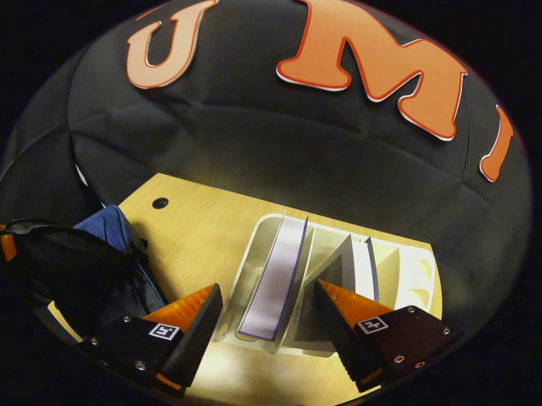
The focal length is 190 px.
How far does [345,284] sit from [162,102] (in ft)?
1.77

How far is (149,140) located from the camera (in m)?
0.44

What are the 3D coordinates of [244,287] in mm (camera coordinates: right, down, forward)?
(-50, 191, 323)

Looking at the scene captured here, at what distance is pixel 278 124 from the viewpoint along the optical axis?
1.077 ft

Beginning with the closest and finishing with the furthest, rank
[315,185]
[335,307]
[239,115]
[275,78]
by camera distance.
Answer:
[335,307], [275,78], [239,115], [315,185]

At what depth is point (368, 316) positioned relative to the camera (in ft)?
0.25

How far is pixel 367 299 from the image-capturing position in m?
0.10

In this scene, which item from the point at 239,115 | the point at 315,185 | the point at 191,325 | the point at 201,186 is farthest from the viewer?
the point at 201,186

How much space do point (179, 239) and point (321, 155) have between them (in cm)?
40.2

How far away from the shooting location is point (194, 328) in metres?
0.07

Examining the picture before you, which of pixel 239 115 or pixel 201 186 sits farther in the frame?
pixel 201 186

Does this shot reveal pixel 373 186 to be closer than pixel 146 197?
Yes

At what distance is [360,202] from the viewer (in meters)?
0.43

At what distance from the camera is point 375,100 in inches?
8.80

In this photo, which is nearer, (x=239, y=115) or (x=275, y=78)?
(x=275, y=78)

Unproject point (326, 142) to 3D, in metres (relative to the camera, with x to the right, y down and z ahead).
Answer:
(0.112, -0.137, 0.331)

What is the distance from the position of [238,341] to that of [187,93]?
0.57 meters

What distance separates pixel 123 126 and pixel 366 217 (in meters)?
0.82

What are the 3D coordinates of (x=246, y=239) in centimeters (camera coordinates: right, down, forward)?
(-6.1, 10.4, 44.3)

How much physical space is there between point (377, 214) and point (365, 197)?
8.9 cm

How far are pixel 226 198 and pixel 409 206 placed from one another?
53.8 centimetres

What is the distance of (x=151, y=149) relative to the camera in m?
0.47

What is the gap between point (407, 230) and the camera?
0.45 m
